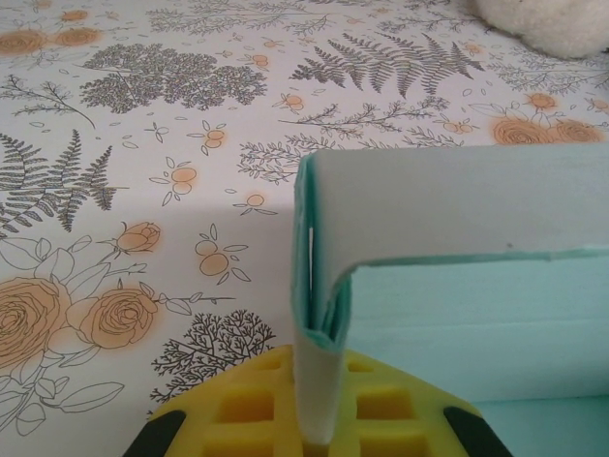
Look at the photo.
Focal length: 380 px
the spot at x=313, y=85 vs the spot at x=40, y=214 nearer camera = The spot at x=40, y=214
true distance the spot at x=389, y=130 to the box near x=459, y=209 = 19.6 centimetres
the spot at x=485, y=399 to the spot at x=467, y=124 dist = 18.0 centimetres
